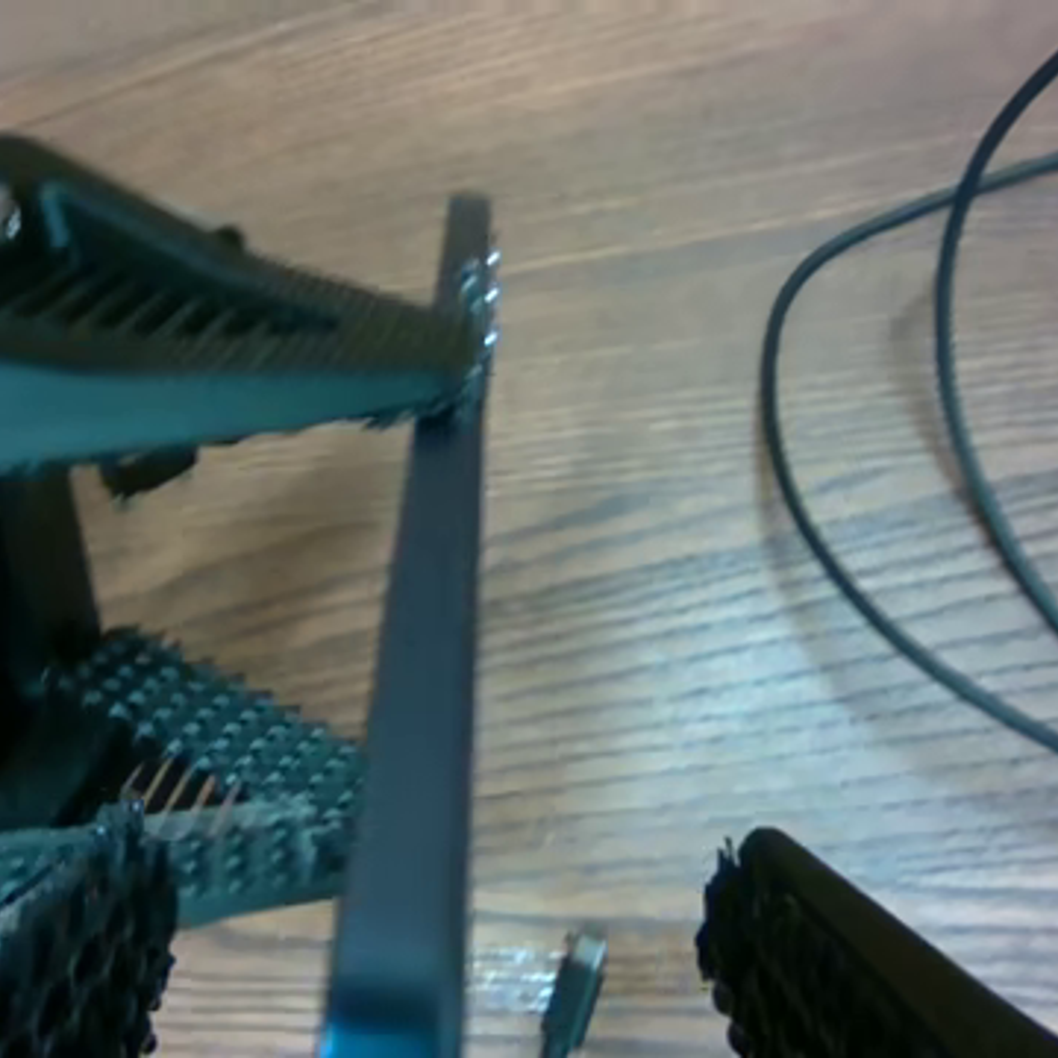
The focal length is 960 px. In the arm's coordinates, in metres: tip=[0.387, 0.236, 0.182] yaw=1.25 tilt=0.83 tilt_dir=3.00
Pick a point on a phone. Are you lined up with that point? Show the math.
Phone: at (418, 592)
Spot straight below the gripper: (462, 875)
Gap right in the picture ≈ 0.001 m
Gap up in the picture ≈ 0.022 m
Picture right, in the arm's axes = (cos(yaw), sin(yaw)) = (cos(1.25), sin(1.25)) = (0.315, 0.949)
Picture up, in the arm's axes = (-sin(yaw), cos(yaw)) = (-0.949, 0.315)
Move = gap right × picture right + gap up × picture up = 0.001 × (0.315, 0.949) + 0.022 × (-0.949, 0.315) = (-0.021, 0.008) m
Goal = tip + move = (0.387, 0.236) + (-0.021, 0.008) = (0.366, 0.244) m
Distance to move = √((-0.021)² + 0.008²) = 0.022 m
Lined up (within 0.02 m)? 0.022 ≥ 0.02, so no
